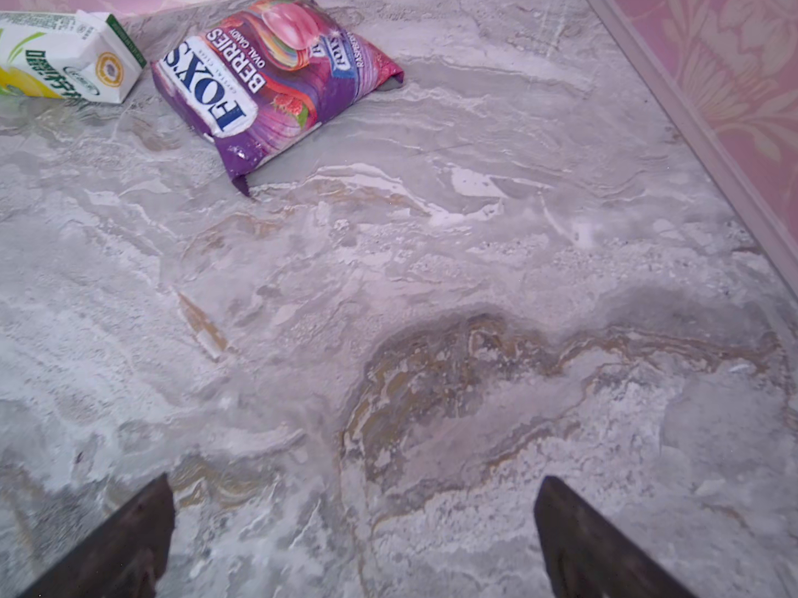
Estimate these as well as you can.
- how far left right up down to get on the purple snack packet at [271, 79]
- Go 5.5 centimeters left and 9.4 centimeters up.
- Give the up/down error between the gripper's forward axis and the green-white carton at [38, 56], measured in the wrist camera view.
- Roughly 10.9 centimeters up.
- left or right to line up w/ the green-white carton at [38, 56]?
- left
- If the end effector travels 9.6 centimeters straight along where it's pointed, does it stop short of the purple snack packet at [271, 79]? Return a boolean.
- True
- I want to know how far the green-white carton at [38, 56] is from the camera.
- 26.8 centimeters from the camera.
